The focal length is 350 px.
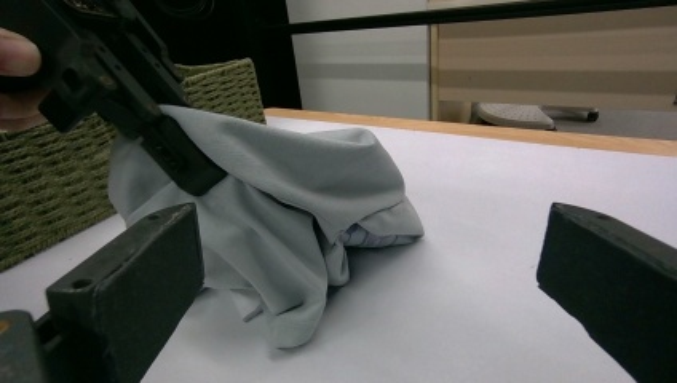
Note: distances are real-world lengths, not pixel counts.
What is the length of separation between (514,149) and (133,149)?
1.267 feet

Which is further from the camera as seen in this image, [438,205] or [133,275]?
[438,205]

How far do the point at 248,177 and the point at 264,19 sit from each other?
1.459 meters

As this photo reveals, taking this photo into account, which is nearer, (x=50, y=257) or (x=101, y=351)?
(x=101, y=351)

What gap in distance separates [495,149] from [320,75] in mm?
1434

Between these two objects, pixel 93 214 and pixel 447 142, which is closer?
pixel 93 214

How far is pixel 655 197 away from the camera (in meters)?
0.297

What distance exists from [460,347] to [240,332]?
0.462ft

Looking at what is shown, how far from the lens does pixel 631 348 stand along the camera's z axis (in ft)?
0.202

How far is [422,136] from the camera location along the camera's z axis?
1.562 feet

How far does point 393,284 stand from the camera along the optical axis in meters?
0.251

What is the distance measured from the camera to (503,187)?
1.123 feet

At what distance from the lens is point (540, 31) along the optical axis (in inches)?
47.01

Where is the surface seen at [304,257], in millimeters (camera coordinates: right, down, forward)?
(-22, 44, 228)

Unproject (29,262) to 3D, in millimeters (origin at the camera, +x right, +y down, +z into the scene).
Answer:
(-304, 70, 340)

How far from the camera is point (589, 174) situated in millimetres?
339

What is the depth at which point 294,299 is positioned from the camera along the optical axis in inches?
8.85
